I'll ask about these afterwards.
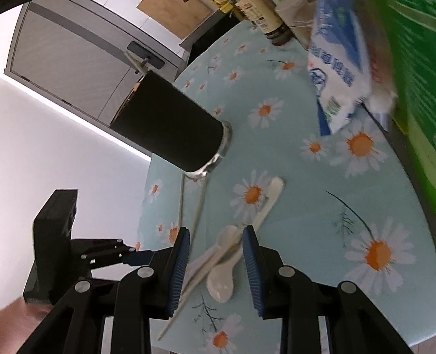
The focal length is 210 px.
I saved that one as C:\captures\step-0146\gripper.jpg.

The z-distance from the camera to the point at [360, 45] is 10.2 cm.
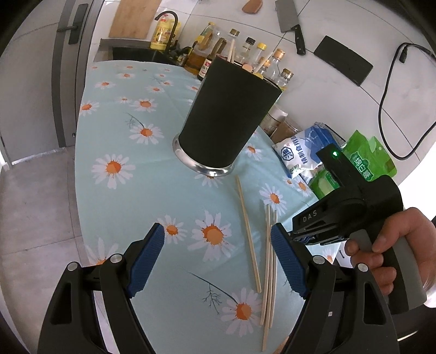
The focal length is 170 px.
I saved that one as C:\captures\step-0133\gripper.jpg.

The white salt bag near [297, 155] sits 40.3 cm from the camera.
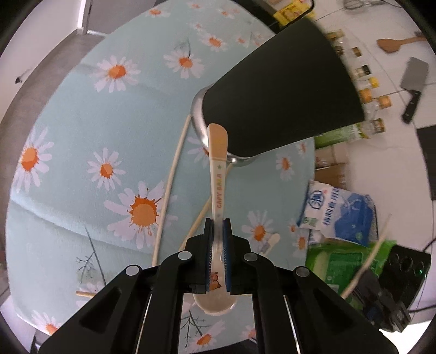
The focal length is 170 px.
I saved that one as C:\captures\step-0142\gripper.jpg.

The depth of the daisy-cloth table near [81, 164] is 11.3 cm.
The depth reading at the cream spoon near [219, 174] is 12.5 cm.
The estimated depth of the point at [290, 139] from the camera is 14.6 cm.
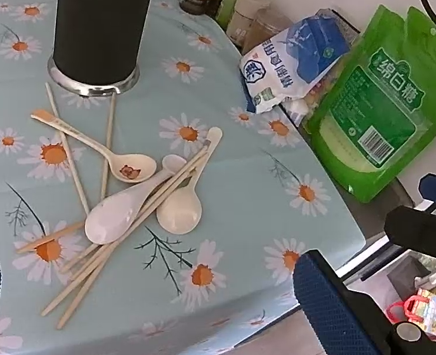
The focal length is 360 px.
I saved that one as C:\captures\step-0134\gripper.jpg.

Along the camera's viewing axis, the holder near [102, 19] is 34.1 cm out.
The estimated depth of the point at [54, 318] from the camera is 24.8 cm.
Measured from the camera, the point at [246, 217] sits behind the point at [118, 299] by 10.1 cm.
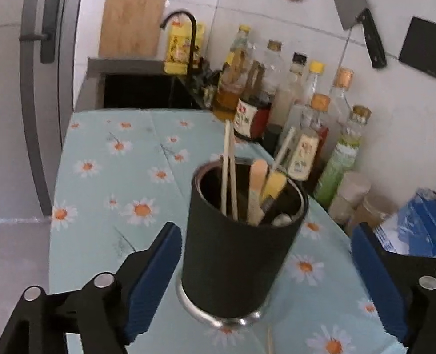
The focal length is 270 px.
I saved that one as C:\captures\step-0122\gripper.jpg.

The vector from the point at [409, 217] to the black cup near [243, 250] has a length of 29.8 cm.
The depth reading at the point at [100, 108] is 71.1 cm.
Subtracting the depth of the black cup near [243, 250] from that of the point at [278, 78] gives 38.3 cm.
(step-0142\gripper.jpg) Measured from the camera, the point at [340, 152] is 29.8 cm away.
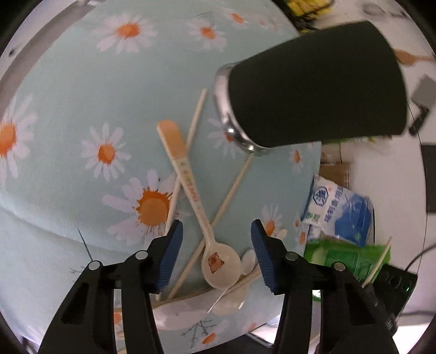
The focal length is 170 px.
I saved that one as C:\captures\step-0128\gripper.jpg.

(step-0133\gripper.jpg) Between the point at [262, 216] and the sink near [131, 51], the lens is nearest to the point at [262, 216].
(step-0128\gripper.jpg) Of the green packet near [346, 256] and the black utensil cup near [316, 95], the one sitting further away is the green packet.
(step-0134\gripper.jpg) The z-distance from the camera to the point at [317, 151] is 48.6 cm.
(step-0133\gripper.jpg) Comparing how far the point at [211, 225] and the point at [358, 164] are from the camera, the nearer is the point at [211, 225].
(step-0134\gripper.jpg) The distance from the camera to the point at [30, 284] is 25.6 cm.
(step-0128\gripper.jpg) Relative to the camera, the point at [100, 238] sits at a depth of 8.5 cm.
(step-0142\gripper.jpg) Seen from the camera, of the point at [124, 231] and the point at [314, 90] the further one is the point at [124, 231].
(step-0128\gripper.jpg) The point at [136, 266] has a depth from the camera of 6.5 cm.
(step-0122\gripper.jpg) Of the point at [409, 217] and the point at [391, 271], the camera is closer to the point at [391, 271].
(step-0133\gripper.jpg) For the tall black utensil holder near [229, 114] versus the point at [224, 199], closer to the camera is the tall black utensil holder near [229, 114].
